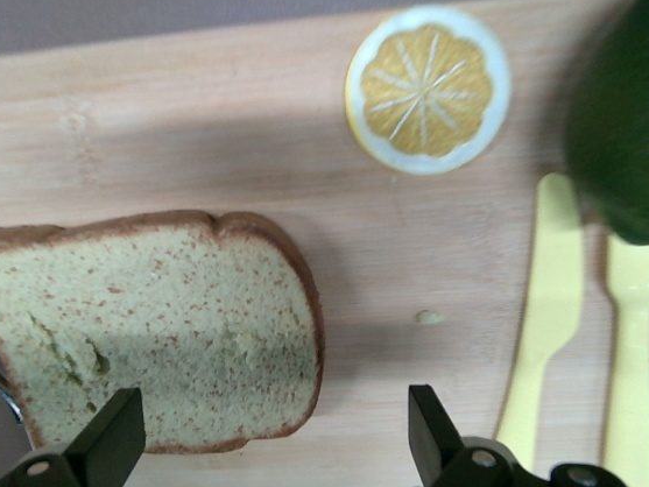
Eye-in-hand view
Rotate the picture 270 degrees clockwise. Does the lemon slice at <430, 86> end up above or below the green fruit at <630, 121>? Below.
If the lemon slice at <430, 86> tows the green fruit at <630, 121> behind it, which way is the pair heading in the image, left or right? Left.
